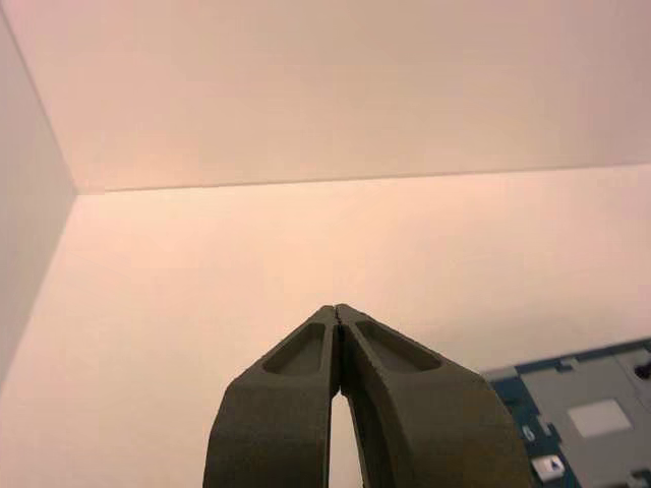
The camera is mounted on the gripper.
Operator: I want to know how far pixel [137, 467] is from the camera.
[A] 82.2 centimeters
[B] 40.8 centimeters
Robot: B
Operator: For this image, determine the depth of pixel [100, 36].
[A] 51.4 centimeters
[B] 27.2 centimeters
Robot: A
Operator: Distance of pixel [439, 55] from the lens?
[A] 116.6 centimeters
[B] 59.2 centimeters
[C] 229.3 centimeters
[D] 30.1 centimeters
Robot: B
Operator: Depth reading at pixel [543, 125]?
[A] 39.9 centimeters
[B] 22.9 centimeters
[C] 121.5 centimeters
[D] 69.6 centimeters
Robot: D
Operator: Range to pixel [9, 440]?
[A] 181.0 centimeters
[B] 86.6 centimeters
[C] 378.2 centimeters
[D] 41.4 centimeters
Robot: D
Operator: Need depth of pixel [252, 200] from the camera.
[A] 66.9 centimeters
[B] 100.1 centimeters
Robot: A
